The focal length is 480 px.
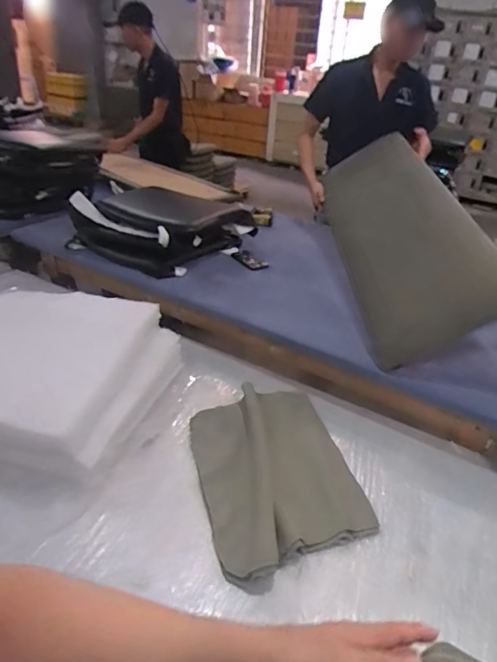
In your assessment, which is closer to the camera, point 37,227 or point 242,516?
point 242,516

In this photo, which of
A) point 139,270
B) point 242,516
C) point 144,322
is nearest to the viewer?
point 242,516

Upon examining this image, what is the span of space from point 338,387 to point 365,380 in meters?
0.087

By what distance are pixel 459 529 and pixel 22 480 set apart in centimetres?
94.2

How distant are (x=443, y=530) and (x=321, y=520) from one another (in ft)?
0.865

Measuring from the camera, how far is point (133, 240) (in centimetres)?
169.6

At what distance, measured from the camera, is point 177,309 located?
1.633 meters

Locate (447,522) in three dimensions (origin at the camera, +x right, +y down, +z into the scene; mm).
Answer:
(427, 411, 1023)

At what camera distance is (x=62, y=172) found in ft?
6.288

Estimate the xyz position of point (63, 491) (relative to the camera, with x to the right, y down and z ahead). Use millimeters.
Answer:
(-391, 340, 1022)

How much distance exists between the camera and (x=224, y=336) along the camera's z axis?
5.191ft

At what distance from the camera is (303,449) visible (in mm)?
1160

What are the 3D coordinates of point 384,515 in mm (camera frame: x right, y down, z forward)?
(291, 396, 1027)

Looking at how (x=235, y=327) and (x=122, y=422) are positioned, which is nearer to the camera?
(x=122, y=422)

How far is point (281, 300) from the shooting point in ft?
5.263

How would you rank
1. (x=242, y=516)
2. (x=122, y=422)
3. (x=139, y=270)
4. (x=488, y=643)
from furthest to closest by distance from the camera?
(x=139, y=270) → (x=122, y=422) → (x=242, y=516) → (x=488, y=643)

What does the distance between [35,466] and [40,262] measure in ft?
3.762

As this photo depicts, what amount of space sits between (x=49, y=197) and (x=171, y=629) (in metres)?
1.896

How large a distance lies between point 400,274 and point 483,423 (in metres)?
0.511

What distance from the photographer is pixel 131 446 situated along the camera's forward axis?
1153 millimetres

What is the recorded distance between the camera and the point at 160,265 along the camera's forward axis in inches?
65.85

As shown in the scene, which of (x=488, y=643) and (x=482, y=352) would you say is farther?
(x=482, y=352)

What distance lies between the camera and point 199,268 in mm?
1676
